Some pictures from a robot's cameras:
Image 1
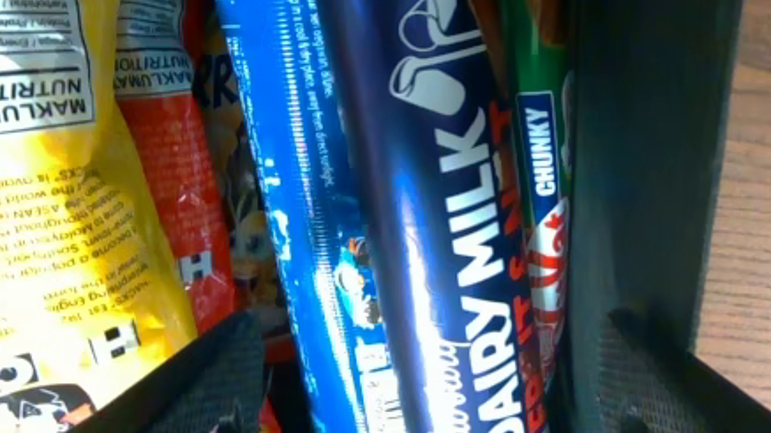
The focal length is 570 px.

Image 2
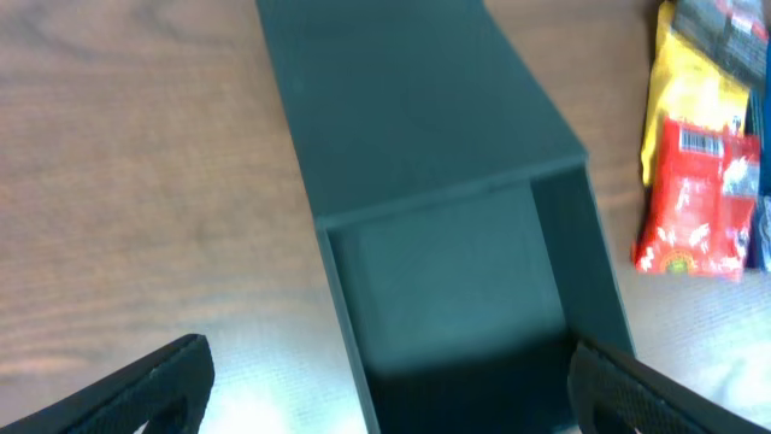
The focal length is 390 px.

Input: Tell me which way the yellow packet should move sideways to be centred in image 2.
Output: left
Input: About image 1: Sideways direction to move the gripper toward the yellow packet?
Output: left
